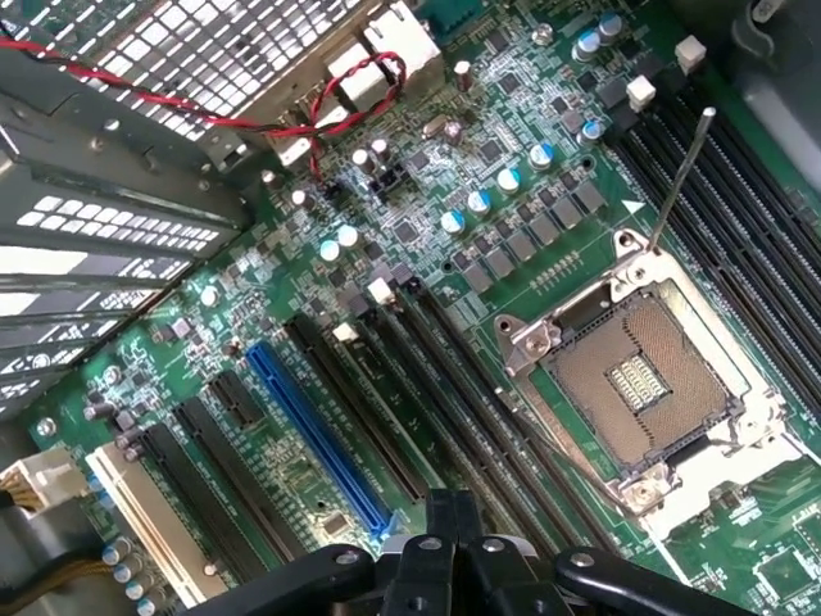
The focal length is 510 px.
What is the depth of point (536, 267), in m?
0.20
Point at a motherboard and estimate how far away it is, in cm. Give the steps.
Pixel: (454, 313)
Opposite edges: (163, 300), (811, 309)
Size in the image = √((811 − 163)² + (309 − 300)²) = 648 px
True size ≈ 26.0 cm
Distance = focal length × true size / size in the image = 510 × 26.0 / 648 = 20.5 cm
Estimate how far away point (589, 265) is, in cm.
19.7
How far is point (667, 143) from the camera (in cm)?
18.7
